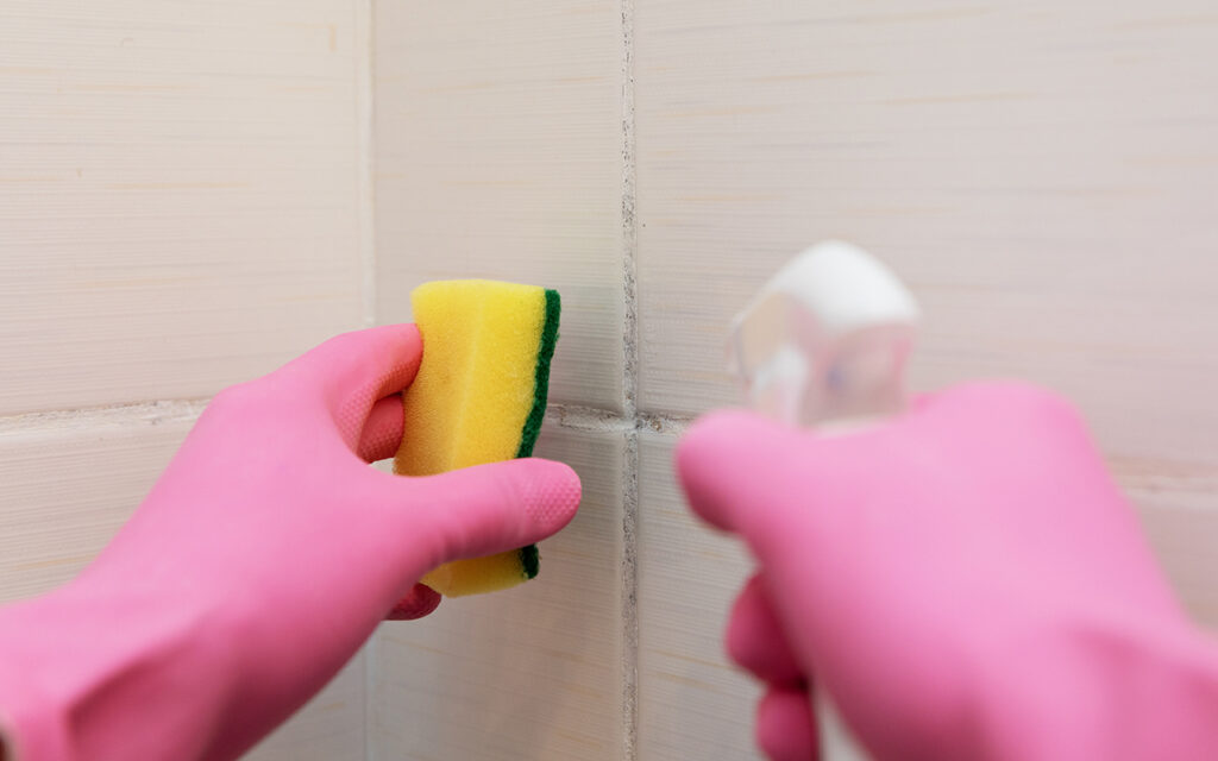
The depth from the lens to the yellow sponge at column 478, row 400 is 45.3 cm.
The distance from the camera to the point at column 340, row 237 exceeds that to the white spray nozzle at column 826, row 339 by 19.4 cm.
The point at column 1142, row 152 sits 38.6 cm from the camera.
